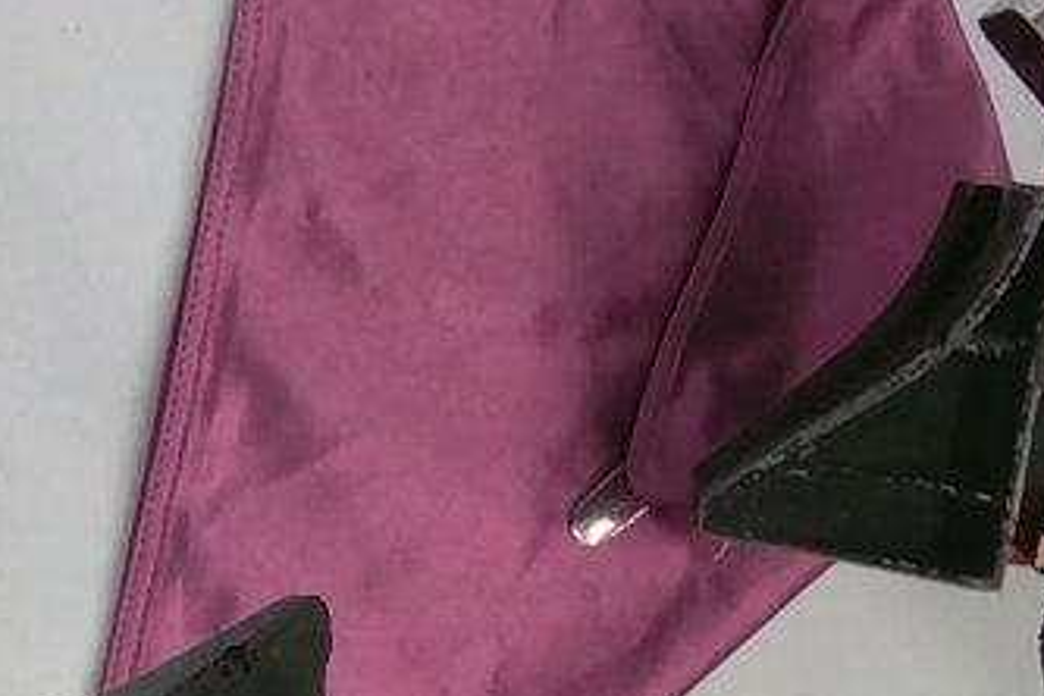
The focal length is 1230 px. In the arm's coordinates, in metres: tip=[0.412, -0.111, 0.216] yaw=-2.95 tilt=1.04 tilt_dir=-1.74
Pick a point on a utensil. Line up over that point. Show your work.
Utensil: pixel (603, 522)
Where the gripper would land: (292, 575)
Offset right in the picture ≈ 0.090 m
Offset up in the picture ≈ 0.014 m
Picture right, in the arm's axes = (cos(yaw), sin(yaw)) = (cos(-2.95), sin(-2.95)) = (-0.982, -0.190)
Picture up, in the arm's axes = (-sin(yaw), cos(yaw)) = (0.190, -0.982)
Move = offset right · picture right + offset up · picture up = 0.090 · (-0.982, -0.190) + 0.014 · (0.190, -0.982) = (-0.086, -0.031) m
New position = tip + move = (0.412, -0.111) + (-0.086, -0.031) = (0.326, -0.142) m
Distance to move = √((-0.086)² + (-0.031)²) = 0.091 m
Already lined up (within 0.02 m)? 0.091 ≥ 0.02, so no
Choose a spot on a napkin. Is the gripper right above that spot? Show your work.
Napkin: pixel (468, 186)
Where the gripper would land: (292, 575)
Offset right in the picture ≈ 0.048 m
Offset up in the picture ≈ 0.109 m
Picture right, in the arm's axes = (cos(yaw), sin(yaw)) = (cos(-2.95), sin(-2.95)) = (-0.982, -0.190)
Picture up, in the arm's axes = (-sin(yaw), cos(yaw)) = (0.190, -0.982)
Move = offset right · picture right + offset up · picture up = 0.048 · (-0.982, -0.190) + 0.109 · (0.190, -0.982) = (-0.026, -0.116) m
New position = tip + move = (0.412, -0.111) + (-0.026, -0.116) = (0.386, -0.227) m
Distance to move = √((-0.026)² + (-0.116)²) = 0.119 m
Lined up (within 0.02 m)? 0.119 ≥ 0.02, so no
